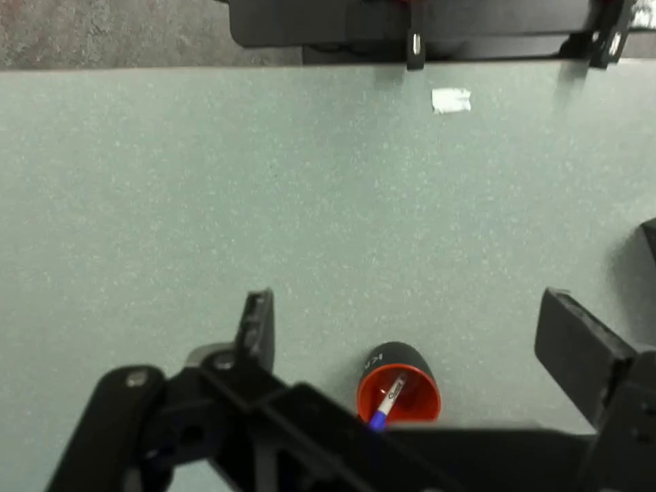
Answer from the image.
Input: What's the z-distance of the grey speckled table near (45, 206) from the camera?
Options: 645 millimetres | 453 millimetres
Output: 645 millimetres
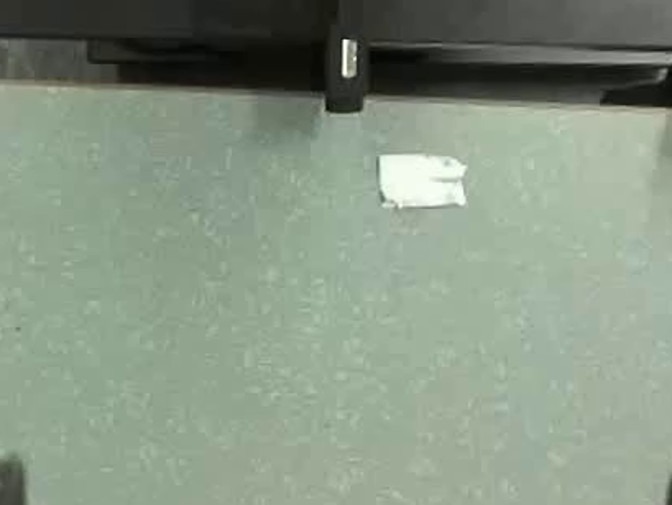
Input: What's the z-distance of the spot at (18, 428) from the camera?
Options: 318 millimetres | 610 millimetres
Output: 610 millimetres
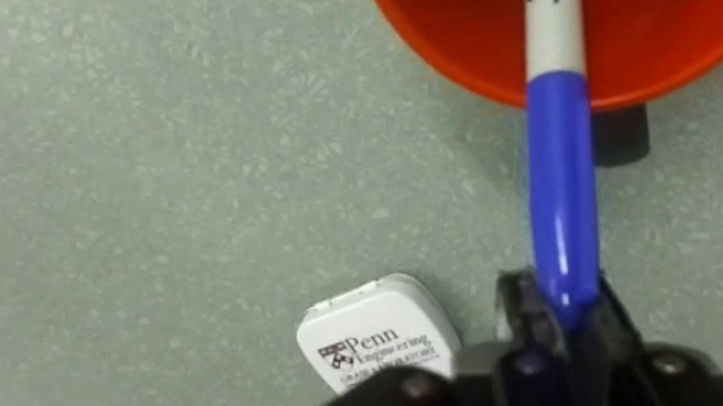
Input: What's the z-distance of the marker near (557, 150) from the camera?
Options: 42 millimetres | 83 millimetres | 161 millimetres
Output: 161 millimetres
